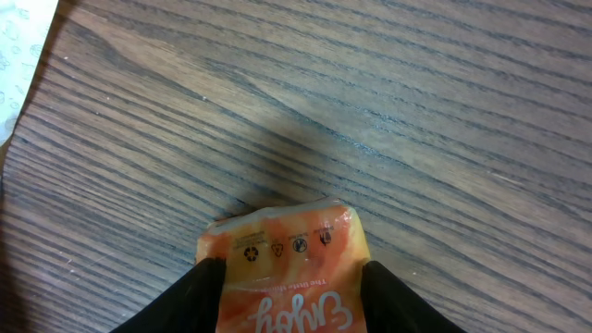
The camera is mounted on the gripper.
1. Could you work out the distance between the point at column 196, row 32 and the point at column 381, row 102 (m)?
About 0.078 m.
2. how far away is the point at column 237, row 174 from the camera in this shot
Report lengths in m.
About 0.117 m.
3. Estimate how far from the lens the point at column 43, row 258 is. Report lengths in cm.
About 11.8 cm.
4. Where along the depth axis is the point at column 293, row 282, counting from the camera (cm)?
About 9.1 cm.
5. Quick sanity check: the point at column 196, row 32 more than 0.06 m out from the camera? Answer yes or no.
Yes.
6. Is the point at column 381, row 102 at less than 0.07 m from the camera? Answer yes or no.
No.
